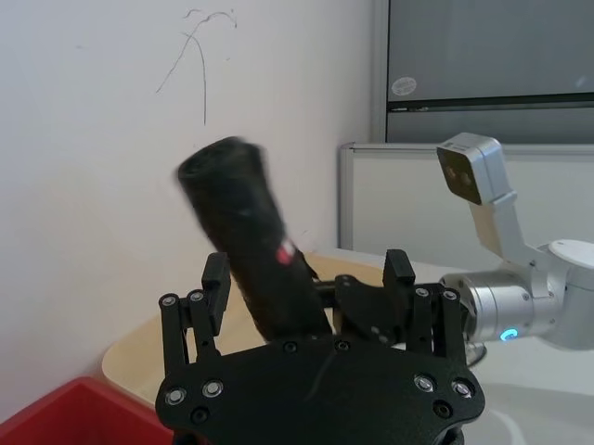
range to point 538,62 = 1.11 meters
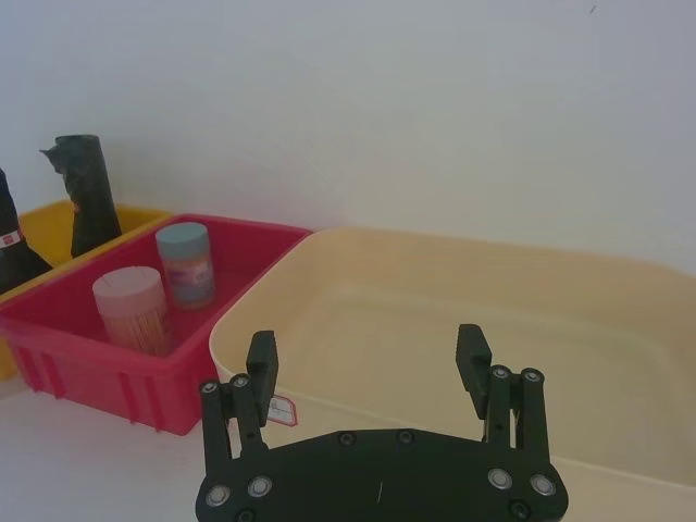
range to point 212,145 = 0.47 meters
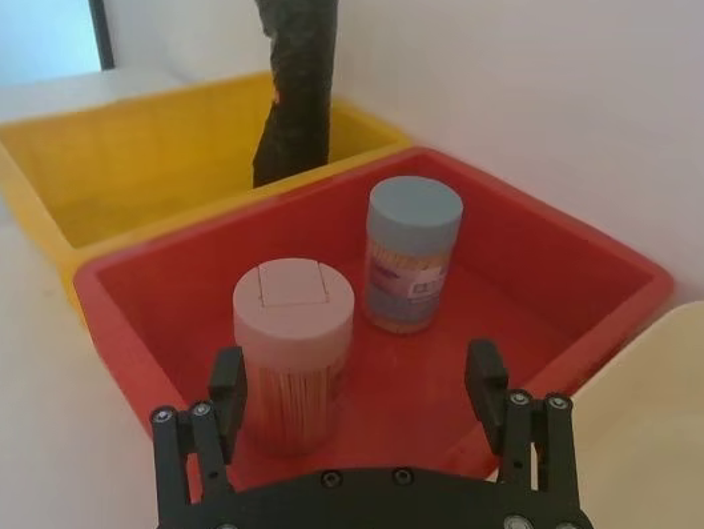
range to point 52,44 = 0.74 meters
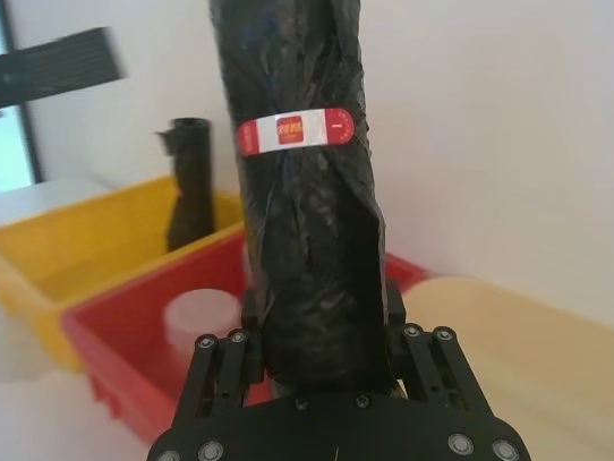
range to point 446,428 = 0.11 meters
